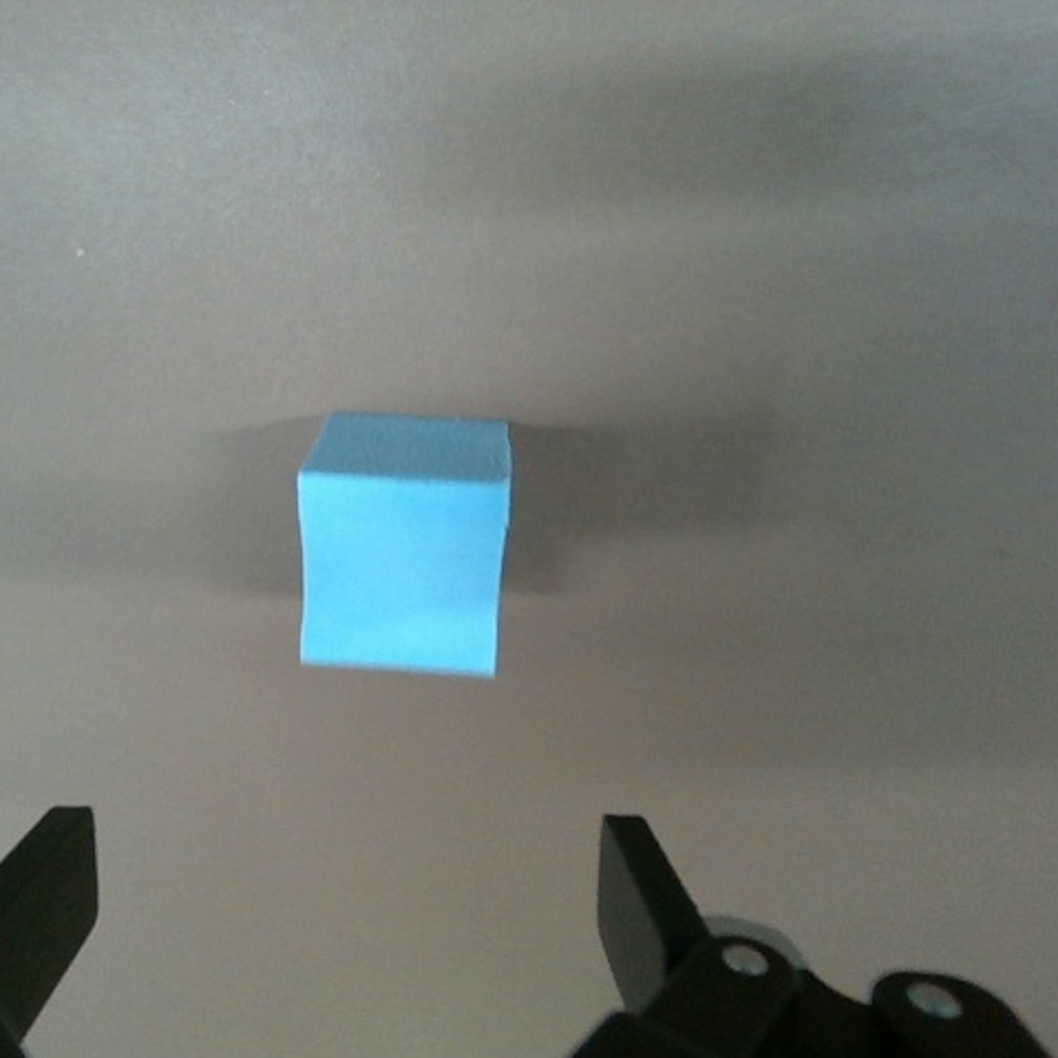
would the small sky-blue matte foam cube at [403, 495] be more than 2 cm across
yes
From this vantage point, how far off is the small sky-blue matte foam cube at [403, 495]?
23.3 cm
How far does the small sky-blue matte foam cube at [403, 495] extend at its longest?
7.9 cm
